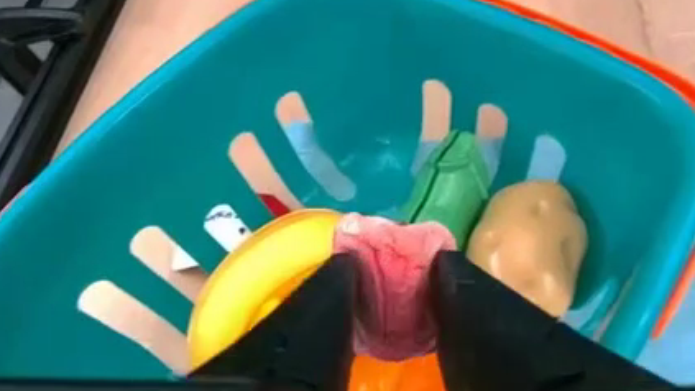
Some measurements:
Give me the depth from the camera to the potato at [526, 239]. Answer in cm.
19.3 cm
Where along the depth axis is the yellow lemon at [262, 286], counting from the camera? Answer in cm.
20.7 cm
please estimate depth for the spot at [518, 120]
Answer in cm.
20.3 cm
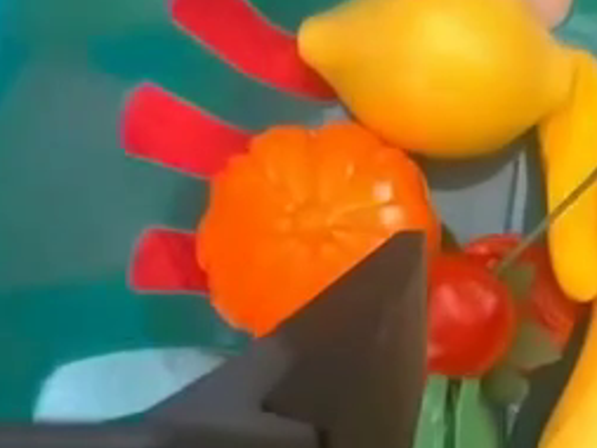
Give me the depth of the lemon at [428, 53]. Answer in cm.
15.4 cm
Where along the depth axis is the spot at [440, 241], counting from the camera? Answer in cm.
16.7 cm
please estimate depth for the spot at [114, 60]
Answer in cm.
13.7 cm
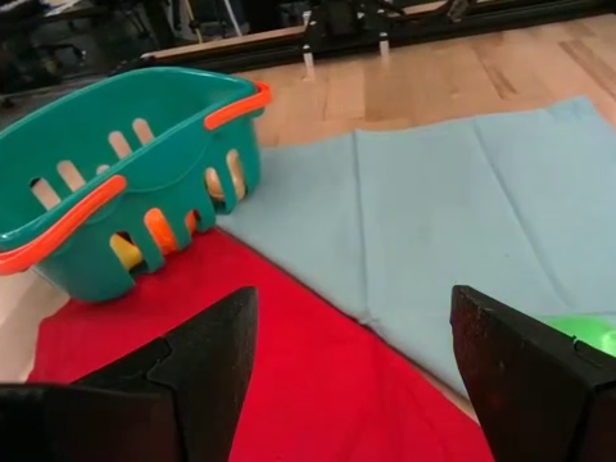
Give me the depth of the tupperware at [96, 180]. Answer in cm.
24.7 cm
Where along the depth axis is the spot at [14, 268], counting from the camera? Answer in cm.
23.4 cm
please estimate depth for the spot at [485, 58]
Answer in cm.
50.0 cm
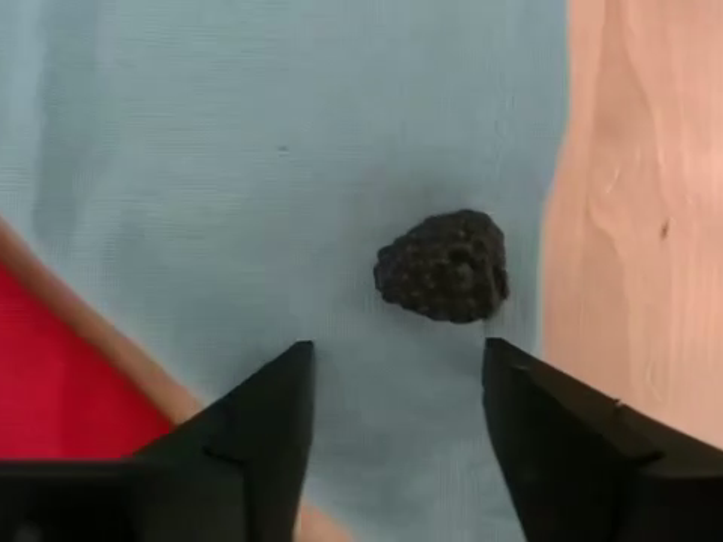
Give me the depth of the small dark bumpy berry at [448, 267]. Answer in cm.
9.2 cm
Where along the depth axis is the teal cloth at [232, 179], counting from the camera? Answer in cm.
10.2 cm
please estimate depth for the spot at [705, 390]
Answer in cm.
12.2 cm
